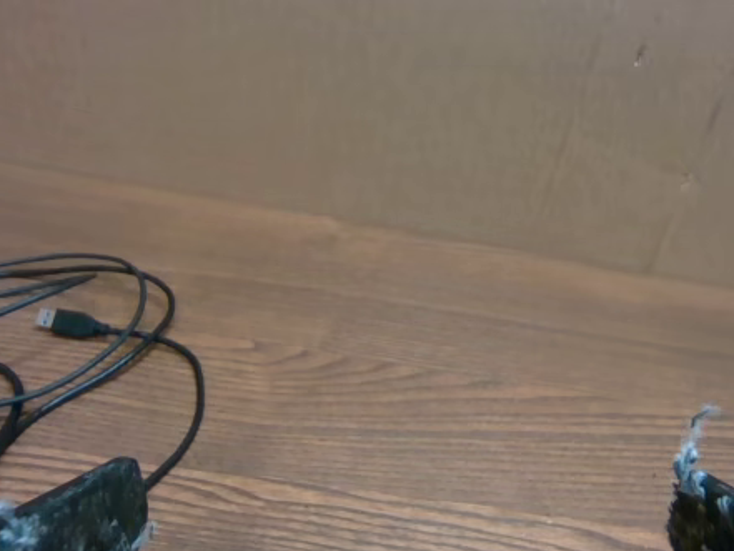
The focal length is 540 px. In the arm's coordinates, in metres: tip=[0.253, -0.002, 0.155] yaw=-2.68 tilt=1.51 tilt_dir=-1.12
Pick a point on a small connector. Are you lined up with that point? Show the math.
Small connector: pixel (69, 323)
Going straight down, the gripper lands: below the image
Error right in the image ≈ -0.209 m
Error up in the image ≈ 0.239 m
Image right, in the arm's axes = (cos(yaw), sin(yaw)) = (cos(-2.68), sin(-2.68)) = (-0.895, -0.445)
Image up, in the arm's axes = (-sin(yaw), cos(yaw)) = (0.445, -0.895)
Move = error right * image right + error up * image up = -0.209 * (-0.895, -0.445) + 0.239 * (0.445, -0.895) = (0.293, -0.121) m
New position = tip + move = (0.253, -0.002) + (0.293, -0.121) = (0.546, -0.123) m
Length of the move = sqrt(0.293^2 + (-0.121)^2) = 0.317 m
Lined up (within 0.02 m)? 0.317 >= 0.02, so no
